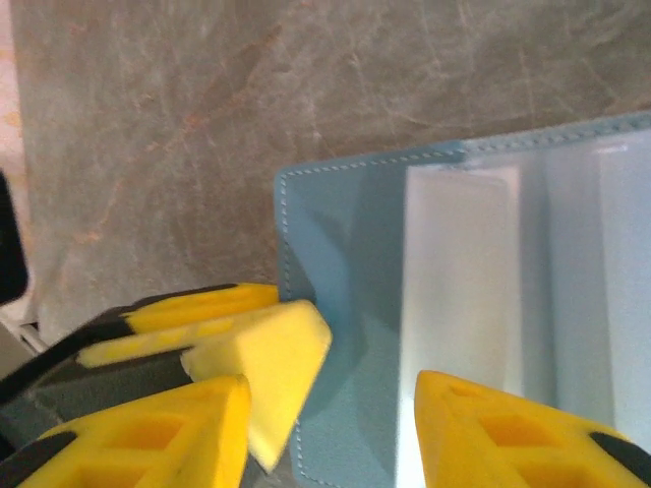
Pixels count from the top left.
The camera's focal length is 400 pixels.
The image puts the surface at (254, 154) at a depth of 15.8cm.
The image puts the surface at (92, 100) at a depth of 26.8cm.
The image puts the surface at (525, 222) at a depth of 9.1cm.
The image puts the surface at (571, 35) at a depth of 8.5cm.
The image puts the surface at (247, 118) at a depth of 16.0cm.
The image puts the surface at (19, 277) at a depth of 12.7cm.
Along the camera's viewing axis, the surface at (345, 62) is 12.5cm out.
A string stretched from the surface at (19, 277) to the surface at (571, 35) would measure 16.8cm.
